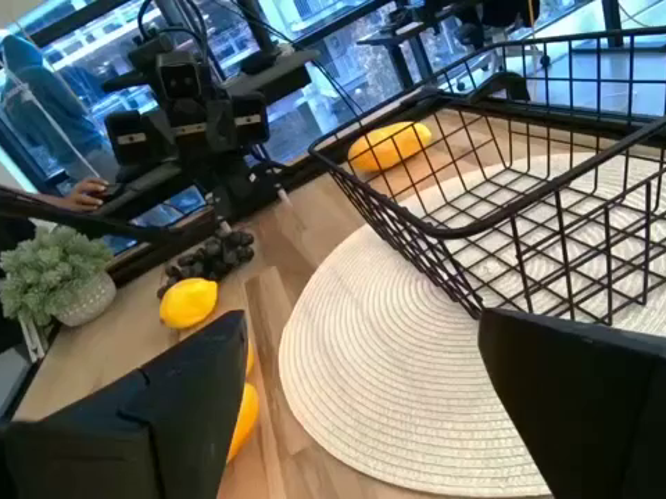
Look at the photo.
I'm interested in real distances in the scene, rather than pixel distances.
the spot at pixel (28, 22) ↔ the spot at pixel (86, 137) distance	82 centimetres
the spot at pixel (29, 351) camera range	62 centimetres
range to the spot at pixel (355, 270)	46 centimetres
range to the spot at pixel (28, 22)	263 centimetres
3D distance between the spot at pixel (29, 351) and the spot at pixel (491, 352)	70 centimetres
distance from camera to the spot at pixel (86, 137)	255 centimetres
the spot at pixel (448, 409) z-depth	28 centimetres
